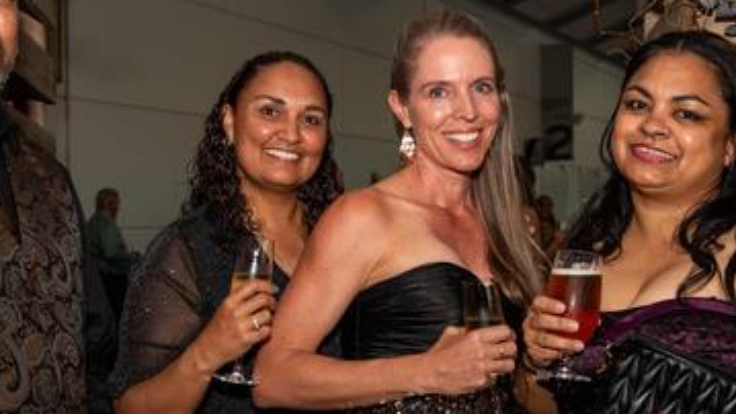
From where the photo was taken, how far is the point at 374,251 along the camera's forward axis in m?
2.08

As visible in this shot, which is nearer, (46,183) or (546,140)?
(46,183)

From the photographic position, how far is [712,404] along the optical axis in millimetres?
2010

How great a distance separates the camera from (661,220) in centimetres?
230

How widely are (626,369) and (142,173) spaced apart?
7.70 metres

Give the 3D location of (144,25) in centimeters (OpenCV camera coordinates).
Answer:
(-207, -168, 929)

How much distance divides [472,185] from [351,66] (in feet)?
35.1

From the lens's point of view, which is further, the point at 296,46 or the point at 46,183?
the point at 296,46

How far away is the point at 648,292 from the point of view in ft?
7.21

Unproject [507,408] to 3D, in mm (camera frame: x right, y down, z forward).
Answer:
(304, 442, 2202)

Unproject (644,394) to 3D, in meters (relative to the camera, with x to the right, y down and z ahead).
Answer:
(0.56, 0.38, 2.05)

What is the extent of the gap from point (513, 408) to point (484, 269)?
1.05 feet

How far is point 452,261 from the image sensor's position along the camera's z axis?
2125 millimetres

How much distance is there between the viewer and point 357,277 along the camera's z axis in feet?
6.78

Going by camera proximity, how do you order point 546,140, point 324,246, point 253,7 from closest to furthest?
point 324,246, point 253,7, point 546,140

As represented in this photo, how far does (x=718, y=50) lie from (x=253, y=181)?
1.12 meters

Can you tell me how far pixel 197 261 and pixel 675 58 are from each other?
1166mm

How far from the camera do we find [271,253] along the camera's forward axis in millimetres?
2135

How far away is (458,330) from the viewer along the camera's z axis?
1881 millimetres

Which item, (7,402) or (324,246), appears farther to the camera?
(324,246)

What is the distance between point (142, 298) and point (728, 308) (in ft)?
4.14

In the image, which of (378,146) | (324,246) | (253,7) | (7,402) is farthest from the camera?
(378,146)

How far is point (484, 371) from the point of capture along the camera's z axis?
6.02 feet
